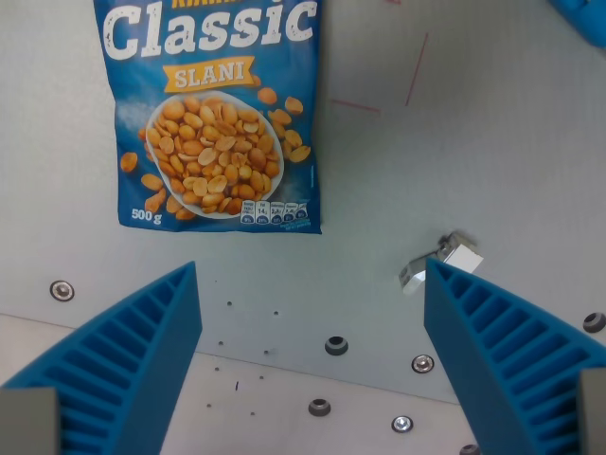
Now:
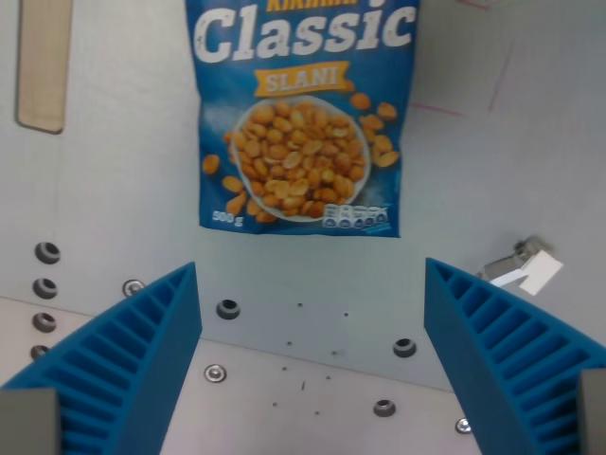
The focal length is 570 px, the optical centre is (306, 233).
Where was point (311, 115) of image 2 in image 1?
[220, 110]
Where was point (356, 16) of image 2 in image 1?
[259, 11]
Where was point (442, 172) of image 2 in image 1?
[362, 168]
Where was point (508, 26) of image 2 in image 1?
[417, 23]
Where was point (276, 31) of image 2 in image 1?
[182, 27]
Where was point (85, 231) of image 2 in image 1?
[9, 232]
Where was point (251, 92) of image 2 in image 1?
[161, 88]
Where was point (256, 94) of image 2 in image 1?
[166, 90]
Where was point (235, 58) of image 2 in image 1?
[143, 54]
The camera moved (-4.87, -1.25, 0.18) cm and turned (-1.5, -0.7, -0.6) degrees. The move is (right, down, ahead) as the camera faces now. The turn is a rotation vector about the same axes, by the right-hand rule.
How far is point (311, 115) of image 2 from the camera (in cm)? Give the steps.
Match in image 1: (220, 110)
Lens distortion: small
Without the rotation = (220, 110) rotated by (1.5, 0.7, 0.6) degrees = (228, 94)
Parallax in x = 228 - 311 = -83 px
Pixels from centre = 228 - 306 = -78 px
Depth = (focal length * move right - pixels from centre * move ahead) / parallax = (570 * (-4.87) - (-78) * 0.18) / (-83) = (-2775.9 - (-14.04)) / (-83) = -2761.86 / (-83) = 33.3 cm
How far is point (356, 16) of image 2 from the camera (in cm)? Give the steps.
Match in image 1: (259, 11)
Lens distortion: small
Without the rotation = (259, 11) rotated by (1.5, 0.7, 0.6) degrees = (268, -7)
Parallax in x = 268 - 356 = -88 px
Pixels from centre = 268 - 306 = -38 px
Depth = (focal length * move right - pixels from centre * move ahead) / parallax = (570 * (-4.87) - (-38) * 0.18) / (-88) = (-2775.9 - (-6.84)) / (-88) = -2769.06 / (-88) = 31.5 cm
